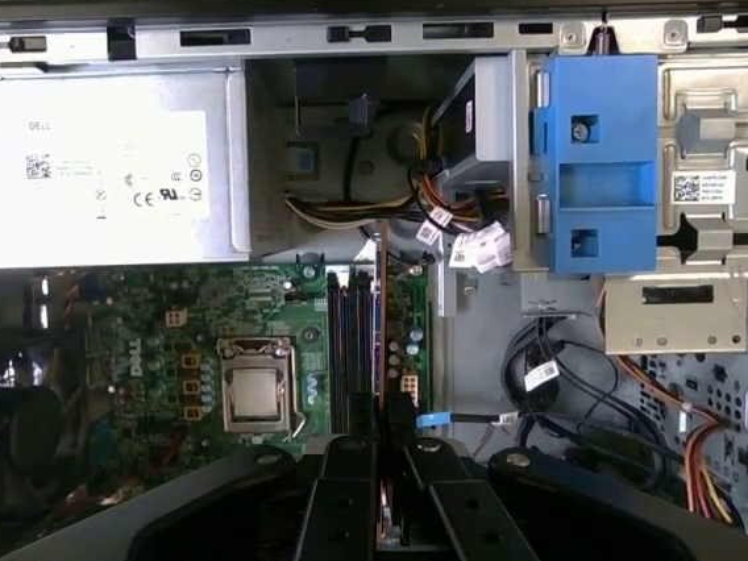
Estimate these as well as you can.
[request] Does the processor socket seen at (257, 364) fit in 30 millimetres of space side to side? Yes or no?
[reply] No.
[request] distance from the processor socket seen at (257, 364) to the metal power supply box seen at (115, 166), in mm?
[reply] Just about 184 millimetres.
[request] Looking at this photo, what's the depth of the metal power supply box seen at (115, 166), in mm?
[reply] Roughly 210 millimetres from the viewpoint.
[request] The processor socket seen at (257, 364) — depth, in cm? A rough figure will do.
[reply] Depth: 36 centimetres.
